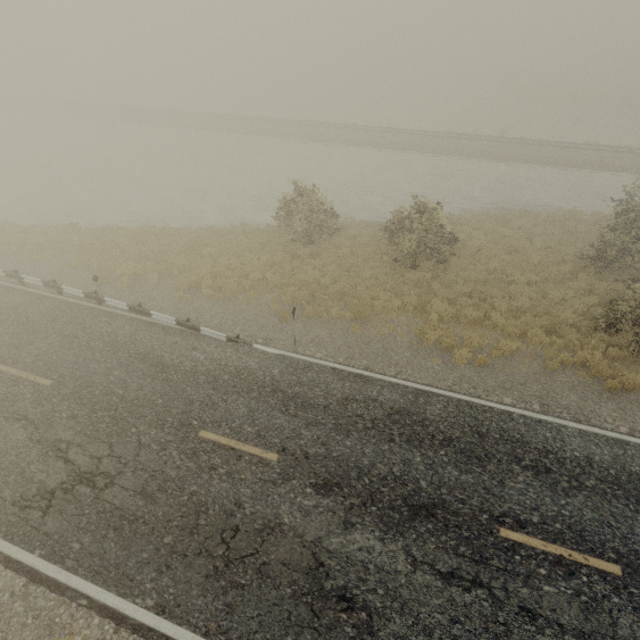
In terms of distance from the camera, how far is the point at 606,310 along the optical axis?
1290 centimetres

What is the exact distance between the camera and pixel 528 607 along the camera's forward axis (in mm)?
6888

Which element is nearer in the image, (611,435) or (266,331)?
(611,435)

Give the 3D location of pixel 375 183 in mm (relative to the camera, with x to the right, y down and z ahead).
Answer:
(4113, -10141, 26913)

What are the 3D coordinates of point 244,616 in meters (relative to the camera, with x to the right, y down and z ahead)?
(-1.39, 5.47, 6.76)

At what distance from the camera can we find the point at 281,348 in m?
12.5

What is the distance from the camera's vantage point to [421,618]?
6.75 meters

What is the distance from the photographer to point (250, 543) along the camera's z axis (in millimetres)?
7641

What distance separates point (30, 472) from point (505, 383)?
13206mm

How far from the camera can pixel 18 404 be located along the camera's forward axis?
10.3 m

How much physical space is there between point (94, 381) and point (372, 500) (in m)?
8.71

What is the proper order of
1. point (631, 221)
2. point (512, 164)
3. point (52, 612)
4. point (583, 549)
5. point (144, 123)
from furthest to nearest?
1. point (144, 123)
2. point (512, 164)
3. point (631, 221)
4. point (583, 549)
5. point (52, 612)

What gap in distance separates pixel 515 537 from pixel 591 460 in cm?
321

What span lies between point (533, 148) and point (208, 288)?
102 feet

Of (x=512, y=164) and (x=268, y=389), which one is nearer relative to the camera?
(x=268, y=389)

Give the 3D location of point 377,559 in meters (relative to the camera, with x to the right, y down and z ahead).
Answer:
(1.17, 4.85, 7.44)

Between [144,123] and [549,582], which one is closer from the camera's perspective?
[549,582]

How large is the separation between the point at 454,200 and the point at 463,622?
2281 cm

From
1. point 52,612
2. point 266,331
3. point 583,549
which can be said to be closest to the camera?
point 52,612

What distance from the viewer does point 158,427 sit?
31.9 ft
